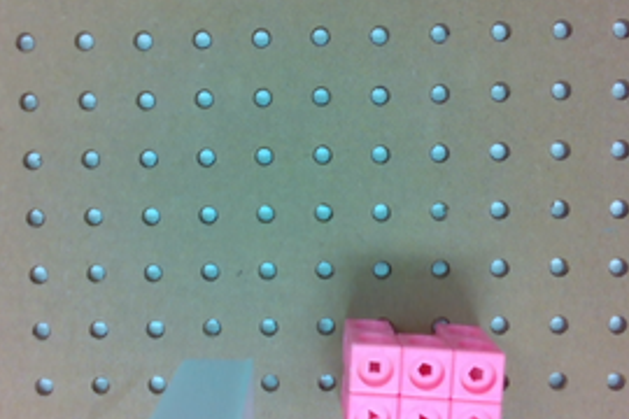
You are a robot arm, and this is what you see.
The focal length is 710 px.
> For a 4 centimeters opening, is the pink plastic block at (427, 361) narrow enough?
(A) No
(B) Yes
(B)
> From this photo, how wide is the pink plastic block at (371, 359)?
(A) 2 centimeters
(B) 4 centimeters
(A)
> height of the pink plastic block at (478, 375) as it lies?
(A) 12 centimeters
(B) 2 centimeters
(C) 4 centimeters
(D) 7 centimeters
(C)
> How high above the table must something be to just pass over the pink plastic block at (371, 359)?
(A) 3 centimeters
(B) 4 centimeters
(B)
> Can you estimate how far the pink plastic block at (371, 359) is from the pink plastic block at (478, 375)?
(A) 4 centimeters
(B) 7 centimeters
(A)
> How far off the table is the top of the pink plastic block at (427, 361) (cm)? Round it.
4 centimeters.
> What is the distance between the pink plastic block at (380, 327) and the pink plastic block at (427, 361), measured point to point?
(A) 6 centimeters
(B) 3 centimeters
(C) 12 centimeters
(B)
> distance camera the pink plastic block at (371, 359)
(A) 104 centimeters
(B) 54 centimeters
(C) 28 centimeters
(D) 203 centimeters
(C)
